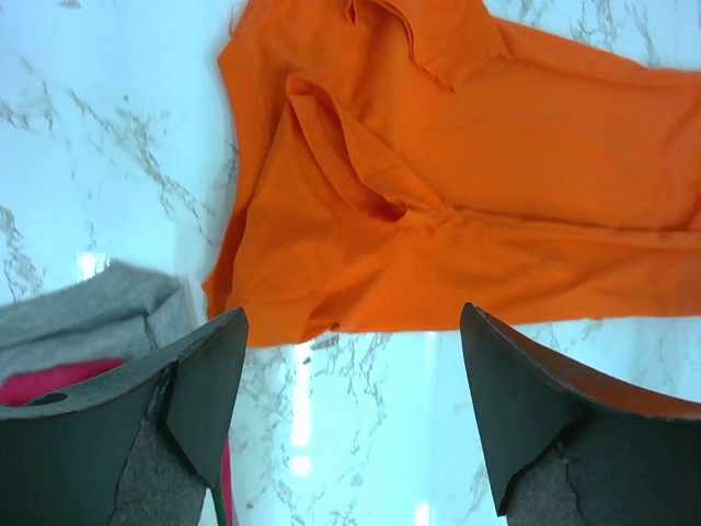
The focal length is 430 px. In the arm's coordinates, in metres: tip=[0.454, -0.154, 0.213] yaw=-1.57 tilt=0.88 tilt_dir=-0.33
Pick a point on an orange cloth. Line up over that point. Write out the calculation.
Orange cloth: pixel (444, 156)
Where the gripper would land: (267, 278)
Error right in the image: about 0.161 m
Error up in the image: about 0.100 m
Image right, in the arm's axes = (cos(yaw), sin(yaw)) = (cos(-1.57), sin(-1.57)) = (0.001, -1.000)
Image up, in the arm's axes = (-sin(yaw), cos(yaw)) = (1.000, 0.001)
Move = error right * image right + error up * image up = 0.161 * (0.001, -1.000) + 0.100 * (1.000, 0.001) = (0.100, -0.161) m
Target = tip + move = (0.454, -0.154) + (0.100, -0.161) = (0.554, -0.315) m
Length of the move = sqrt(0.100^2 + (-0.161)^2) = 0.190 m
Lined up already (within 0.02 m)? 0.190 >= 0.02, so no
